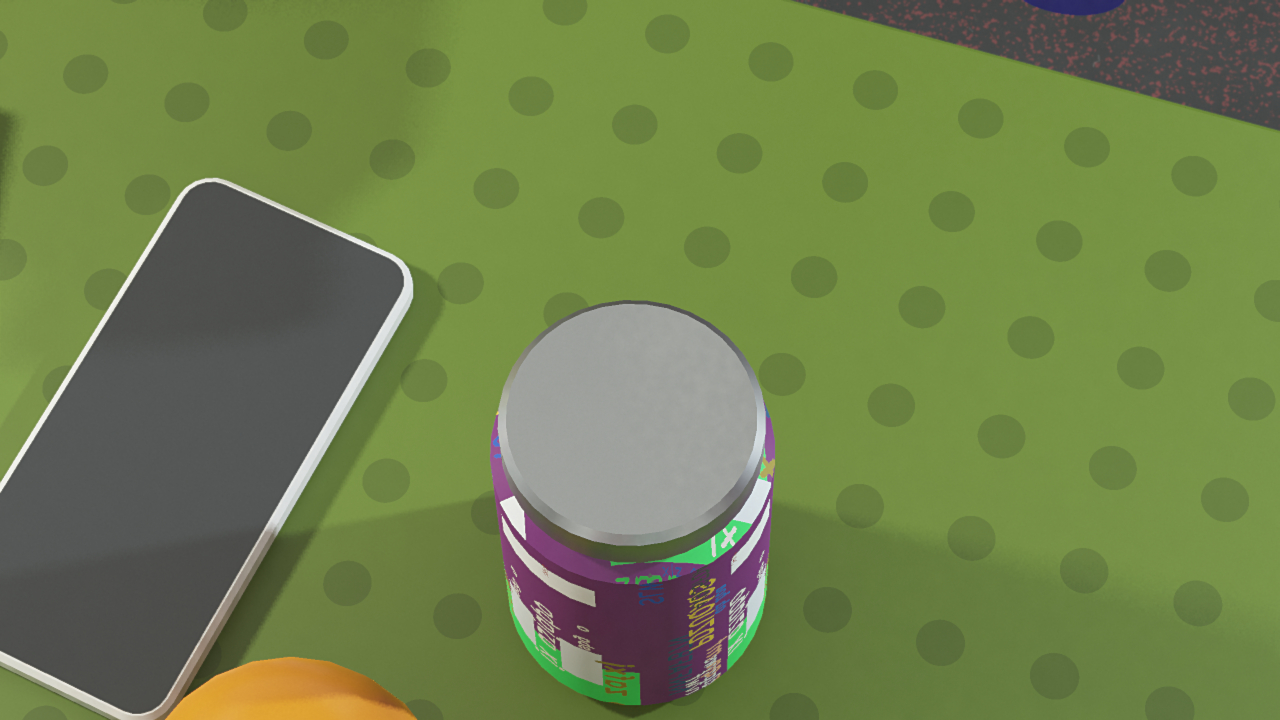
Input: Point (1184, 262) and the jar at (634, 500): which of them is farther from the lens?
Output: point (1184, 262)
Input: Now find how far the jar at (634, 500) is from point (580, 222). Round it.
Output: around 0.18 m
Input: Tell me the distance from the viewpoint to point (209, 356). Round it.
Output: around 0.90 m
